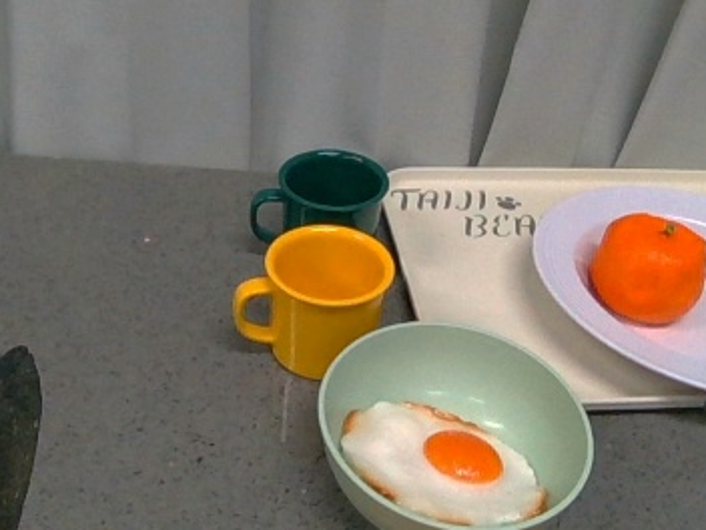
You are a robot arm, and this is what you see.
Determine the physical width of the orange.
2.8 inches
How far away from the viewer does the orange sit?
20.4 inches
